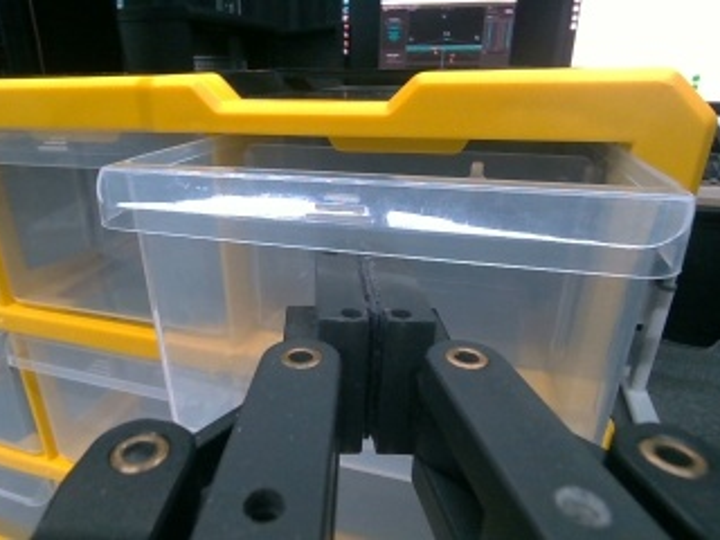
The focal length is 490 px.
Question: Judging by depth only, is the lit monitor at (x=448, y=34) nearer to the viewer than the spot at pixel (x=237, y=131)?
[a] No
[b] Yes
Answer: a

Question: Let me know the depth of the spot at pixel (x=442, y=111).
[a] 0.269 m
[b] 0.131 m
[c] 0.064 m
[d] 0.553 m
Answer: b

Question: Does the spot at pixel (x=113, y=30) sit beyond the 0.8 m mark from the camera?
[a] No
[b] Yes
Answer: b

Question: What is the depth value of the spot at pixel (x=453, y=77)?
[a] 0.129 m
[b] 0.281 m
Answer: a

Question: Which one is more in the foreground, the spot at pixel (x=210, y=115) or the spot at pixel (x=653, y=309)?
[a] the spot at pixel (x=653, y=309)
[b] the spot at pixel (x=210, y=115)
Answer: b

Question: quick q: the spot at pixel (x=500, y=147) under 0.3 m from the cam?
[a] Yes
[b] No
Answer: a

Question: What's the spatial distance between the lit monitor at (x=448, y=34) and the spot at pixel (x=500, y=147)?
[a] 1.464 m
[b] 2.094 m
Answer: a

